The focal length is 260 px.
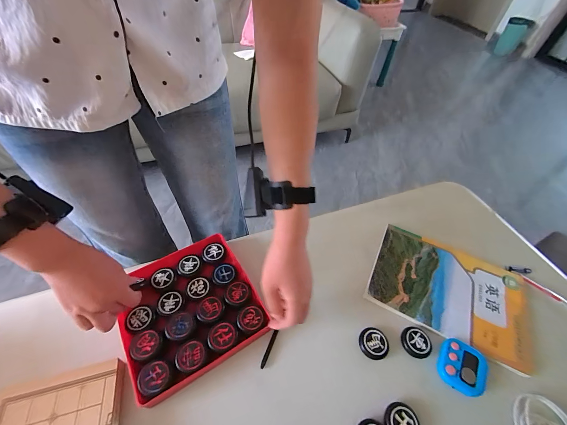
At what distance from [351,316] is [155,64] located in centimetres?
45.6

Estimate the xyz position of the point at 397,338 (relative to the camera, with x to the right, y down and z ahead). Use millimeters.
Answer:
(179, 198, 408)

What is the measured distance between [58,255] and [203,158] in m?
0.231

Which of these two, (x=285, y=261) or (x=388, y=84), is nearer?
(x=285, y=261)

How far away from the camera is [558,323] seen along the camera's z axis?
0.434 m

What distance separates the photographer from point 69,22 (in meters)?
0.241

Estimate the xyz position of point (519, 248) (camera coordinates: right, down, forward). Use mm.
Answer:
(511, 78, 564)

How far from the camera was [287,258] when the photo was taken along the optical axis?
0.337 m

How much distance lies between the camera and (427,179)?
130.0 centimetres

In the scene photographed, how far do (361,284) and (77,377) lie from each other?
439 millimetres

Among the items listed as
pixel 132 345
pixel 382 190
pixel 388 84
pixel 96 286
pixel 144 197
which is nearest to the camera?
pixel 96 286

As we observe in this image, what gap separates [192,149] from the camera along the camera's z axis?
415mm

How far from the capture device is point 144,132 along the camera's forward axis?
0.425 m

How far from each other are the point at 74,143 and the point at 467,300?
0.653 m

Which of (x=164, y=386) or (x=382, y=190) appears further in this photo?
(x=382, y=190)

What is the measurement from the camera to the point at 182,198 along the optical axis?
50.5 cm

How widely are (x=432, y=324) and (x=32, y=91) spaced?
616mm

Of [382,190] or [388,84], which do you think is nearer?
[382,190]

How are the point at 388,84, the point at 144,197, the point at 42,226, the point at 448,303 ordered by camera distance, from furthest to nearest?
the point at 388,84
the point at 144,197
the point at 448,303
the point at 42,226

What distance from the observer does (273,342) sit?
1.295 feet

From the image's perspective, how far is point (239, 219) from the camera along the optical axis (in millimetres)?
607

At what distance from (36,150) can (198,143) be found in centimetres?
20.1

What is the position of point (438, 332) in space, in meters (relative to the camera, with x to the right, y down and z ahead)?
(0.245, 0.190, 0.412)
